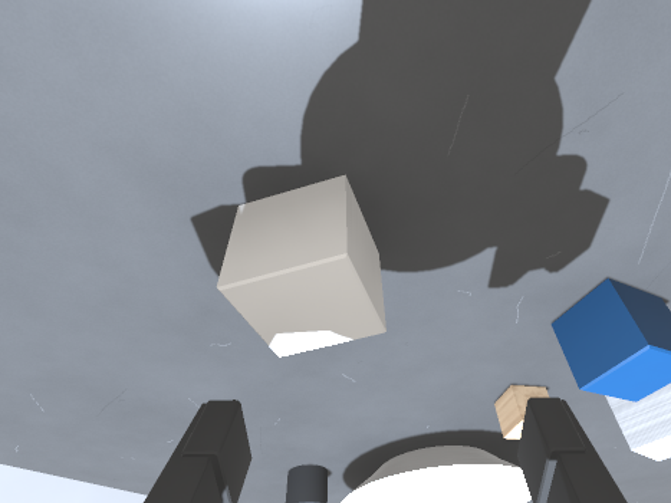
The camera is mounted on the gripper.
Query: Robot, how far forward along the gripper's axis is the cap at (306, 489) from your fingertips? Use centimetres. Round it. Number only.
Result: 11
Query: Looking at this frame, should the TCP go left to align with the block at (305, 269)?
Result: Yes.
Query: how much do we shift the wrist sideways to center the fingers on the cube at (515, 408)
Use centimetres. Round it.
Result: right 8
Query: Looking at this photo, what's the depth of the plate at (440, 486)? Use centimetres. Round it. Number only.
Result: 37
